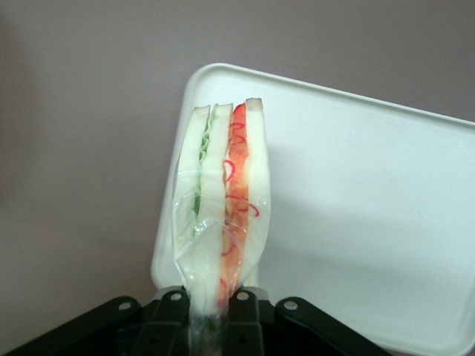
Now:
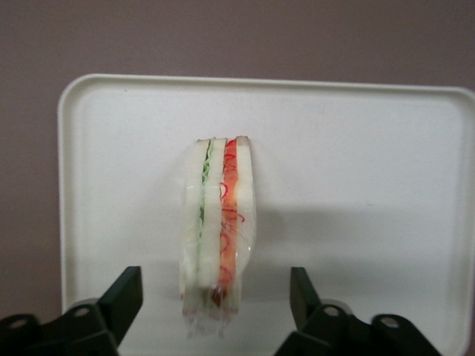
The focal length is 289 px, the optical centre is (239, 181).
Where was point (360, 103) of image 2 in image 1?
[434, 130]
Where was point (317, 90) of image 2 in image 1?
[400, 112]
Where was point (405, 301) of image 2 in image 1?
[429, 300]
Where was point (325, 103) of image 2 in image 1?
[404, 124]
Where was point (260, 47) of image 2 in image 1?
[362, 66]
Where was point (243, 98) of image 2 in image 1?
[337, 106]
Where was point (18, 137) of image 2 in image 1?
[148, 102]
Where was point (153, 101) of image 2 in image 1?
[263, 94]
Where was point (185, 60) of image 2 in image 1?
[297, 65]
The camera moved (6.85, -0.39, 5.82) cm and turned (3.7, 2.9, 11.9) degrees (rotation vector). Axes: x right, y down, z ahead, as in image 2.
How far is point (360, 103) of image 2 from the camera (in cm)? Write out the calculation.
In image 1: (434, 130)
Lens distortion: small
Corrected for the turn = (434, 130) rotated by (-3.7, -2.9, -11.9) degrees = (399, 114)
Disparity in x = 399 - 360 = 39 px
Pixels from centre = 399 - 239 = 160 px
Depth = (focal length * move right - pixels from centre * move ahead) / disparity = (289 * 6.85 - 160 * 5.82) / 39 = (1979.65 - 931.2) / 39 = 1048.45 / 39 = 26.9 cm
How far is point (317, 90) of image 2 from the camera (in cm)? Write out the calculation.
In image 1: (400, 112)
Lens distortion: small
Corrected for the turn = (400, 112) rotated by (-3.7, -2.9, -11.9) degrees = (364, 104)
Disparity in x = 364 - 317 = 47 px
Pixels from centre = 364 - 239 = 125 px
Depth = (focal length * move right - pixels from centre * move ahead) / disparity = (289 * 6.85 - 125 * 5.82) / 47 = (1979.65 - 727.5) / 47 = 1252.15 / 47 = 26.6 cm
